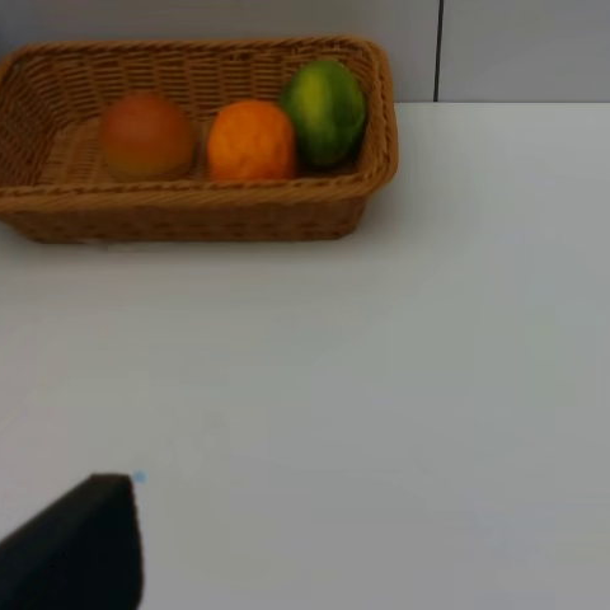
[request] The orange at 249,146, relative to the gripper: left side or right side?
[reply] left
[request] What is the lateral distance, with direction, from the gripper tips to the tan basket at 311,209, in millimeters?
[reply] 55 left
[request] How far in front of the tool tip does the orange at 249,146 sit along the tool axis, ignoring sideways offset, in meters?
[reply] 0.397
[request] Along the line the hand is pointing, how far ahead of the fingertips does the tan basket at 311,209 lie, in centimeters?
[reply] 38.9
